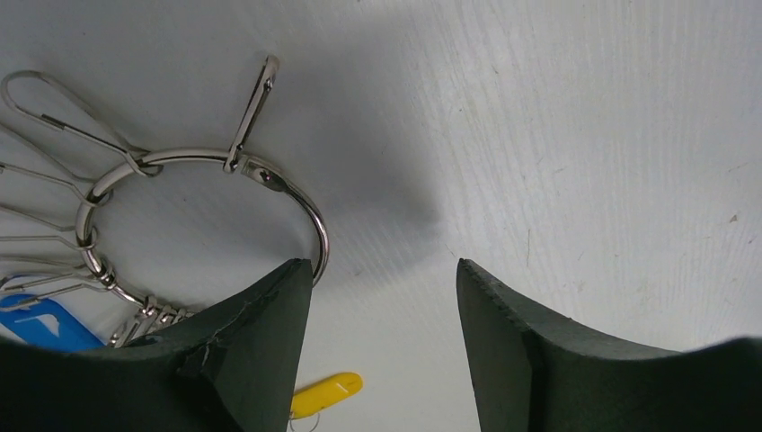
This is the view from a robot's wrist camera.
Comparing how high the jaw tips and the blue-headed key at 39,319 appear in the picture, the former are higher.
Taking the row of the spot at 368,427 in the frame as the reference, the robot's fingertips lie above it.
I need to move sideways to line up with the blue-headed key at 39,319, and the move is 138 mm to the left.
